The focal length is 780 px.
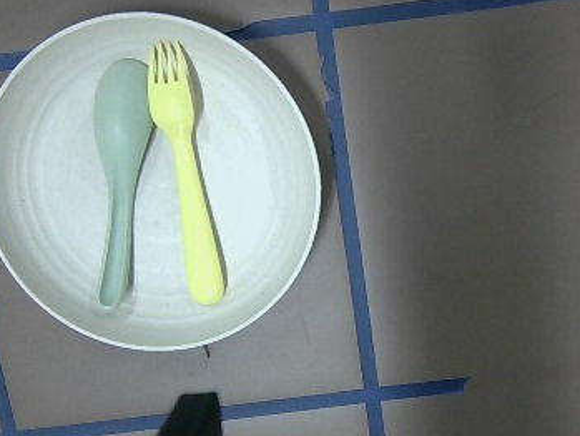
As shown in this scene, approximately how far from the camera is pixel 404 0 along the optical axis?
452 mm

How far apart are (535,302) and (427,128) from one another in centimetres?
13.0

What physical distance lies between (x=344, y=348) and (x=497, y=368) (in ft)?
0.327

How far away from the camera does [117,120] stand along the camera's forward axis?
0.475 metres

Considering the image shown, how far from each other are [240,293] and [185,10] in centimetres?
17.3

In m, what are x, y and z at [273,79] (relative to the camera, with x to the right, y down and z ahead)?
(-0.009, -0.079, 0.448)

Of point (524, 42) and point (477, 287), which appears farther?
point (477, 287)

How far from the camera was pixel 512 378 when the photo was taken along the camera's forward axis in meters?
0.489

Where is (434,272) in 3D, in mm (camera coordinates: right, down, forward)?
(91, 34, 482)

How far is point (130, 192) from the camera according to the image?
0.492 m

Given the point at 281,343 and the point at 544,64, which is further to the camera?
the point at 281,343

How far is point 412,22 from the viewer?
0.454m

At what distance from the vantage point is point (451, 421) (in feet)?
1.640

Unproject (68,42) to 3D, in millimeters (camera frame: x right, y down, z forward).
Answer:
(-124, -99, 462)

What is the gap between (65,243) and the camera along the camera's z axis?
1.652ft

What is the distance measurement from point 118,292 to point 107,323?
0.025 m

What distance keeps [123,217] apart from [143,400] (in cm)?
12.4

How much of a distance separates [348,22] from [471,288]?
0.180 meters

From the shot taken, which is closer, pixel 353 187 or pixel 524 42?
pixel 524 42

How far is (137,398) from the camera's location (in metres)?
0.526

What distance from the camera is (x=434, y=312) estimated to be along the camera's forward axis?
48.7 cm
